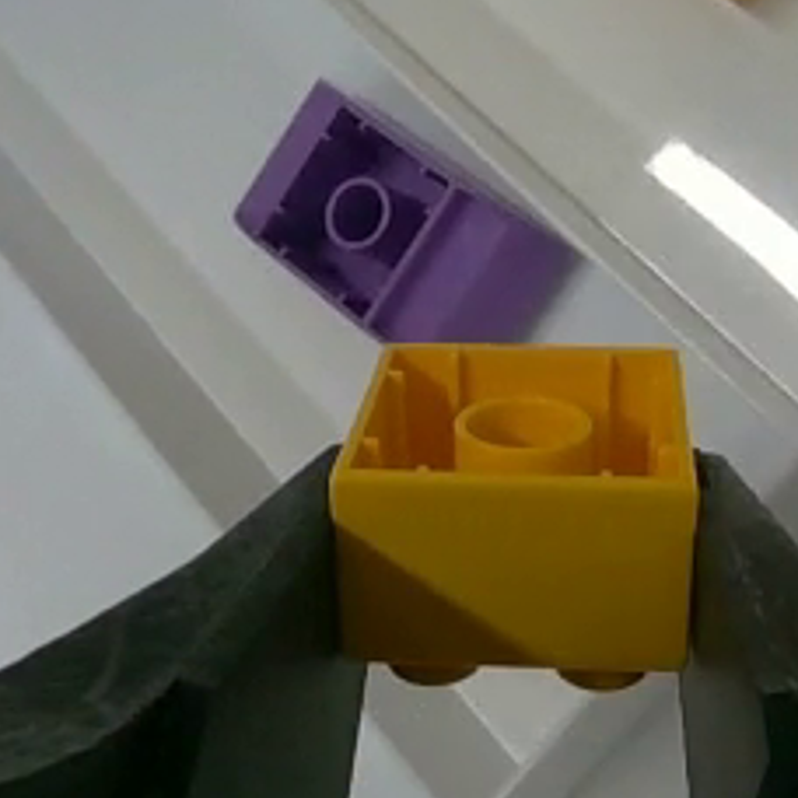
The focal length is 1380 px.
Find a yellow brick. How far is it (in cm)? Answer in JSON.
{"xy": [512, 491], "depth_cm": 11.8}
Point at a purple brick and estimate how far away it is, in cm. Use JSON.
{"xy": [372, 218], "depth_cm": 24.9}
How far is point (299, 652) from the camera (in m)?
0.107
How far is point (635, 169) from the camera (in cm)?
24.6
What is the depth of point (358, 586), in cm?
12.3
